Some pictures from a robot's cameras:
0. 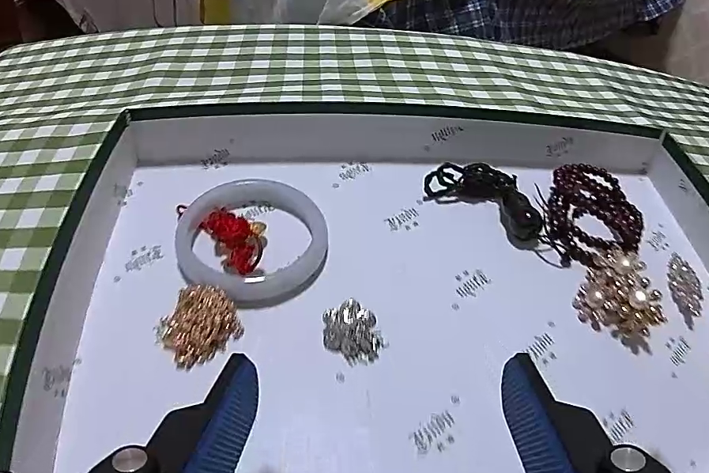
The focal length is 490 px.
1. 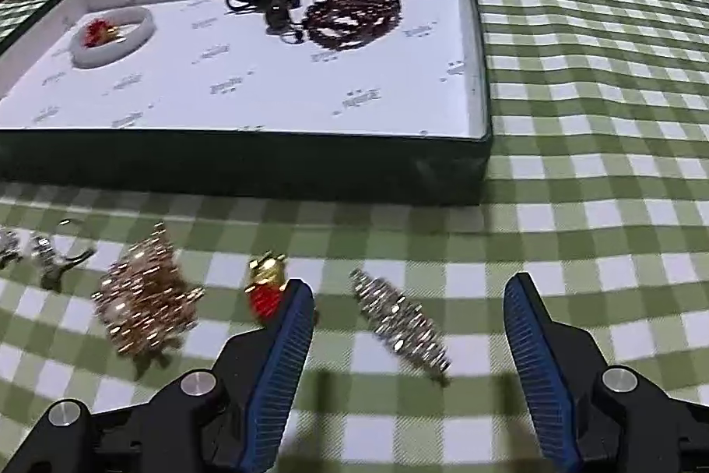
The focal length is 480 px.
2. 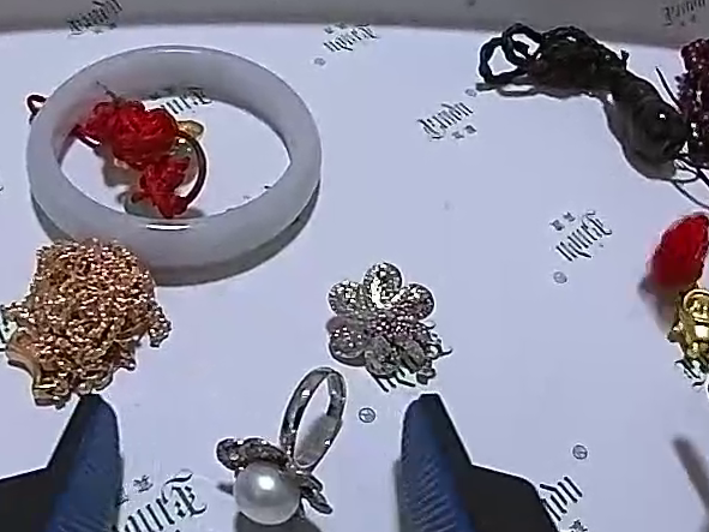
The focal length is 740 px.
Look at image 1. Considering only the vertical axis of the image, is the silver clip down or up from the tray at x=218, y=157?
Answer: down
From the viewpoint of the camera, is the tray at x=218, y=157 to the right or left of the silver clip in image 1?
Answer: left
